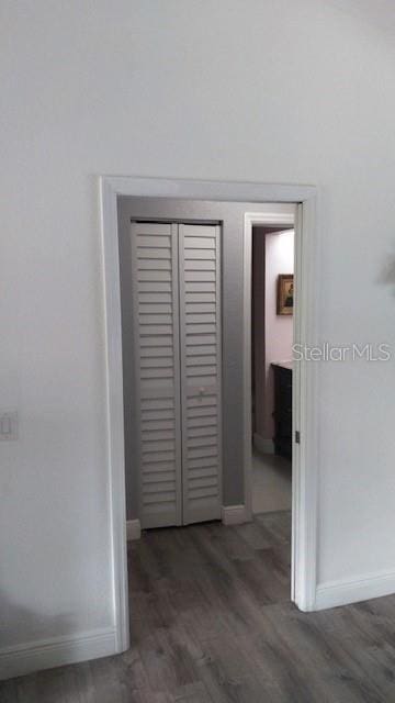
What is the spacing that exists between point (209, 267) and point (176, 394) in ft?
2.75

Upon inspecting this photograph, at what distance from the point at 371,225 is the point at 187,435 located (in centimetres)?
177

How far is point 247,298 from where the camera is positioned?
3740mm

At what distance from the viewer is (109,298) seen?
2.35 m

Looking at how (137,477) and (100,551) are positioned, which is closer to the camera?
(100,551)

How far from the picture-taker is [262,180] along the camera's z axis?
8.26ft

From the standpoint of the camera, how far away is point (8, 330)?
2.25 metres

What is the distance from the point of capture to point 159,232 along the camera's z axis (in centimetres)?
357

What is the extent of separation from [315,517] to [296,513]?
90 mm

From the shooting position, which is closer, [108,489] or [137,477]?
[108,489]

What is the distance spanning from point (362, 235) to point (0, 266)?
1.62 metres

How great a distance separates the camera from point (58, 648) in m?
2.43

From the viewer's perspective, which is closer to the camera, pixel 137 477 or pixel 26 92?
pixel 26 92

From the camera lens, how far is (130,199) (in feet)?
11.3

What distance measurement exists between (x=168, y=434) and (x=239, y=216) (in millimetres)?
1453

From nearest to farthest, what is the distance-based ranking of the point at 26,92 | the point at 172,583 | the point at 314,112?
the point at 26,92, the point at 314,112, the point at 172,583

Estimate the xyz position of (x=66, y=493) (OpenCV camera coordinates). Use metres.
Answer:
(-0.54, 0.59, 2.38)

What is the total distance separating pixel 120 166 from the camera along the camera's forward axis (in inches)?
90.9

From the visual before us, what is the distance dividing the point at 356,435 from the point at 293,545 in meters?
0.62

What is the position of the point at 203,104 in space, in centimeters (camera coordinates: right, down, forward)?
(3, -102, 240)

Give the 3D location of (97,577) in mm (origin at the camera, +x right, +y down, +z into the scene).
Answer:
(-429, 962, 2467)

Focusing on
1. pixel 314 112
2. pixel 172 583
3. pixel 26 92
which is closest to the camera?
pixel 26 92

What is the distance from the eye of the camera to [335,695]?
225 cm
